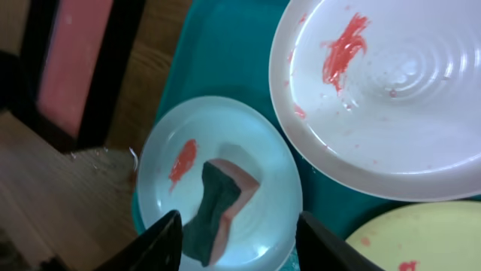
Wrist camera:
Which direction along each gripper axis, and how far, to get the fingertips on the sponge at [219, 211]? It's 1.8 centimetres to the left, 8.7 centimetres down and 10.5 centimetres forward in the gripper's frame.
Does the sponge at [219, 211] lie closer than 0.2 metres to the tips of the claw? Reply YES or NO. YES
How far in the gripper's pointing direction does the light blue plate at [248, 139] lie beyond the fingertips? Estimated 14.6 centimetres.
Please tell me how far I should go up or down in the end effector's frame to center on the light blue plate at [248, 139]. Move 3.4 centimetres down.
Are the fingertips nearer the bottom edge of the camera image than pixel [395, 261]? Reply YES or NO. NO.
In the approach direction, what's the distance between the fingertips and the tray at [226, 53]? Close to 19.8 centimetres.
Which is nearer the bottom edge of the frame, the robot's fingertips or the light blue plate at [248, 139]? The robot's fingertips are closer to the bottom edge than the light blue plate at [248, 139].
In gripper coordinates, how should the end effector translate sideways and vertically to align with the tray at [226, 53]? The sideways and vertical offset from the gripper's axis to the tray at [226, 53] is 1.4 centimetres to the left and 4.2 centimetres up.
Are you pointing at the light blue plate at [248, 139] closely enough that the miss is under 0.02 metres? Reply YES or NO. NO
